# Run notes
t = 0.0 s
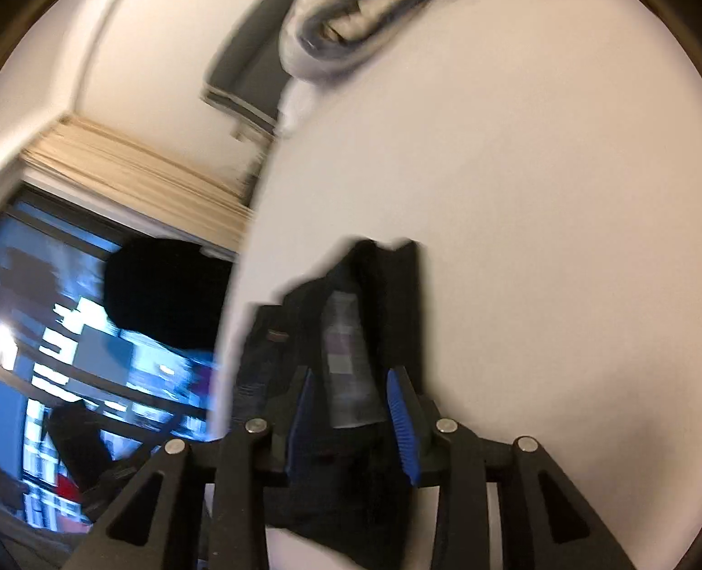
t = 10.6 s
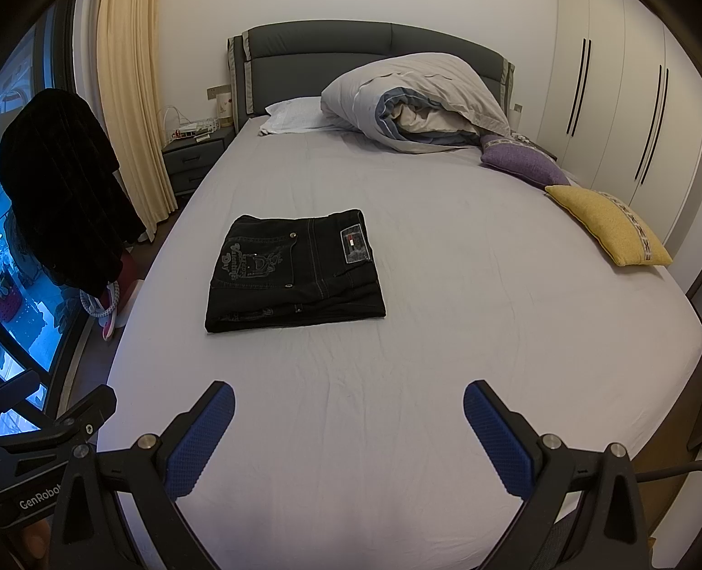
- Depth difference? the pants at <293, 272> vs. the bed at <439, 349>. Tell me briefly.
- Looks like 0.084 meters.
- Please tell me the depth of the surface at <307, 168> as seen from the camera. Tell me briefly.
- Its depth is about 0.920 meters.
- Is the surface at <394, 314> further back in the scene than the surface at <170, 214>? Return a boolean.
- False
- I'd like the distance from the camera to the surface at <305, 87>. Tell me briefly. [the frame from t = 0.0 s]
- That's 1.220 meters.
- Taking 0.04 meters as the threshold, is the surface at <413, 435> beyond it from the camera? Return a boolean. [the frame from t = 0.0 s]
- True
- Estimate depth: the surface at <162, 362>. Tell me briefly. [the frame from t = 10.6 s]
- Somewhere near 0.385 meters.
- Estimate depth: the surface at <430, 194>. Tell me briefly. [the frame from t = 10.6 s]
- 0.795 meters.
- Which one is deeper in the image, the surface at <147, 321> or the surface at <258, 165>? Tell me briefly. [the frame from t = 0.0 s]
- The surface at <258, 165>.
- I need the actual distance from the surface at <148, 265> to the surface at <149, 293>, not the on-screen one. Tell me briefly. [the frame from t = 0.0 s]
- 0.150 meters or so.
